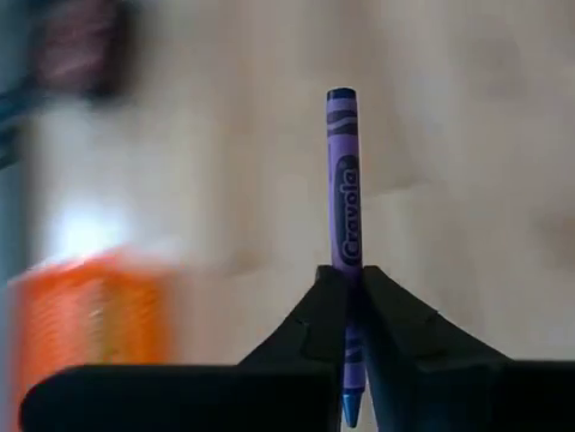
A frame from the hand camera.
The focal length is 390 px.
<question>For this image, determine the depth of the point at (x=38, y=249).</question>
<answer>41.5cm.</answer>
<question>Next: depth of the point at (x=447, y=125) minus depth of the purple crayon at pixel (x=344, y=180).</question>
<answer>14.5cm.</answer>
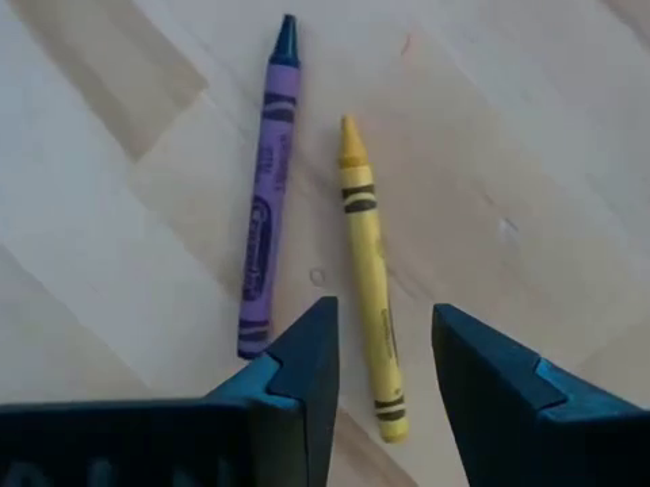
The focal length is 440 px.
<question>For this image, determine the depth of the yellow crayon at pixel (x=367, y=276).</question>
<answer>11.6cm.</answer>
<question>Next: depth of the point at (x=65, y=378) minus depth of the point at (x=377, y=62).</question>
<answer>3.8cm.</answer>
